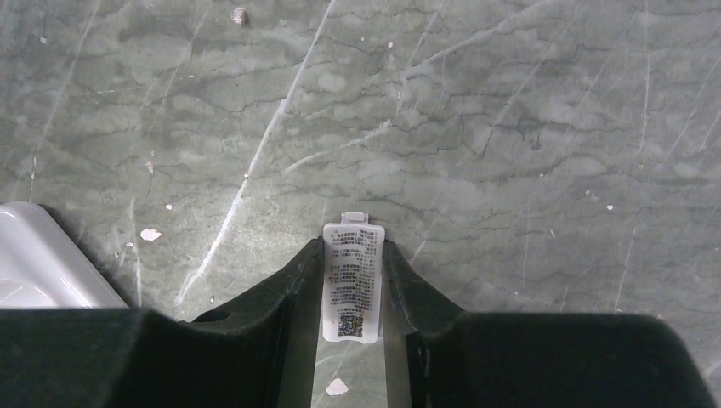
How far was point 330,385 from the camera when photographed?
168 mm

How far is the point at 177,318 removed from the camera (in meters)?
0.162

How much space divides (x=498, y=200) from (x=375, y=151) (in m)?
0.053

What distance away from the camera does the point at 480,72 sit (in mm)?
137

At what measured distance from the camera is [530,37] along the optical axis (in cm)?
13.4

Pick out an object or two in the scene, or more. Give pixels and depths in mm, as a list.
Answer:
- remote control [353,280]: 148 mm

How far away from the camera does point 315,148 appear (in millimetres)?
144

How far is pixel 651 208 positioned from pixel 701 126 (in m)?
0.035

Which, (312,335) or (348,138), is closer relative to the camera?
(312,335)

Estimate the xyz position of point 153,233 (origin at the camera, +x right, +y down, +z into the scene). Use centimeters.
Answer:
(-8.9, 1.3, 15.3)

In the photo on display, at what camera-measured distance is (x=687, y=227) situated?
14.8 centimetres

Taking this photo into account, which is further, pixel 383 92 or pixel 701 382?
pixel 383 92

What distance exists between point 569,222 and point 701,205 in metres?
0.052

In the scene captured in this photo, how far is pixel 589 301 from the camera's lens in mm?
156

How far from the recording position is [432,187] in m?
0.147

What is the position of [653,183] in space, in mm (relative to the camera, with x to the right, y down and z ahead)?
(113, -8, 145)

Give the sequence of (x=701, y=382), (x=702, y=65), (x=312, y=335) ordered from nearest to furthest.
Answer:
(x=701, y=382) → (x=312, y=335) → (x=702, y=65)
